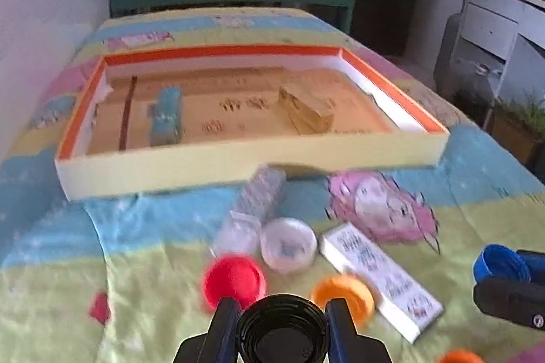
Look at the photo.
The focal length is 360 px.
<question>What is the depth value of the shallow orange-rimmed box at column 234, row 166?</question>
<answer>23.7cm.</answer>
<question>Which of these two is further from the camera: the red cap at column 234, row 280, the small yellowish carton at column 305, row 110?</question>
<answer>The small yellowish carton.</answer>
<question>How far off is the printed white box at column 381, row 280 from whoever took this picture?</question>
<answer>18.4cm.</answer>
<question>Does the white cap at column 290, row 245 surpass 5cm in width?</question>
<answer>No.</answer>
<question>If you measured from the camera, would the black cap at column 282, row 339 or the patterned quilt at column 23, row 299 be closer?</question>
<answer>The black cap.</answer>
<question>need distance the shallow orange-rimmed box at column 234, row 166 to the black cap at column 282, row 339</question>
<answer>14.2cm.</answer>
